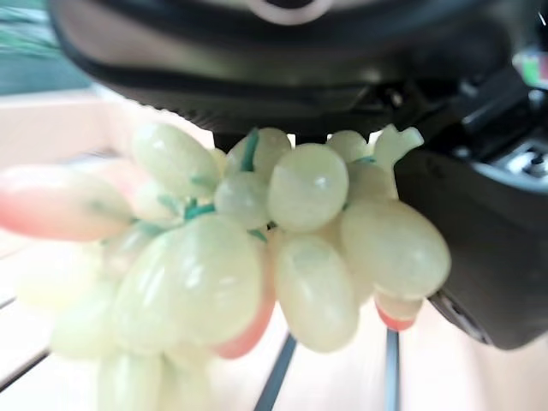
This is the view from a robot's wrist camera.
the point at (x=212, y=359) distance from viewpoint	97mm
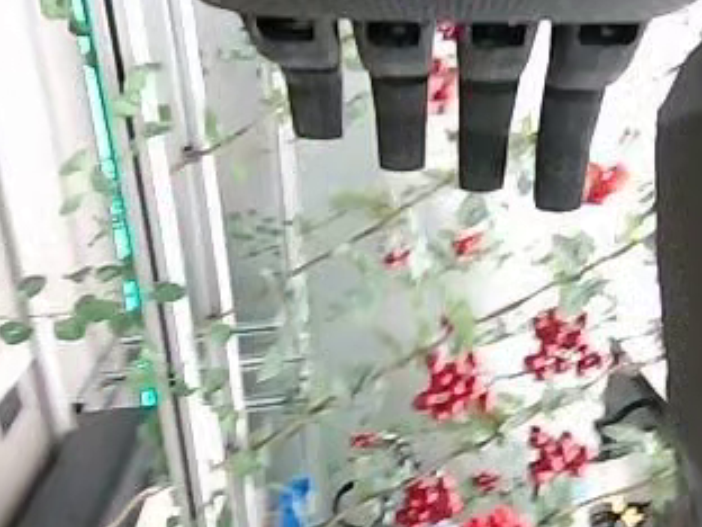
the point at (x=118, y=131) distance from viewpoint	690mm
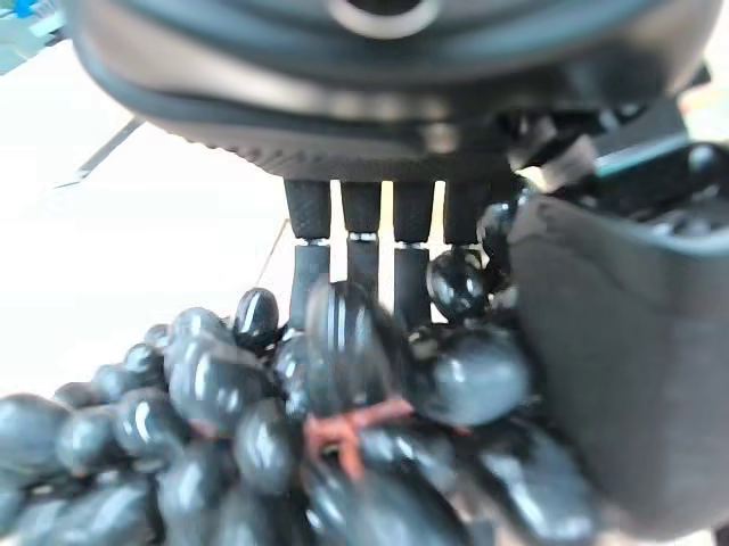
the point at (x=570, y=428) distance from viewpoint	66mm
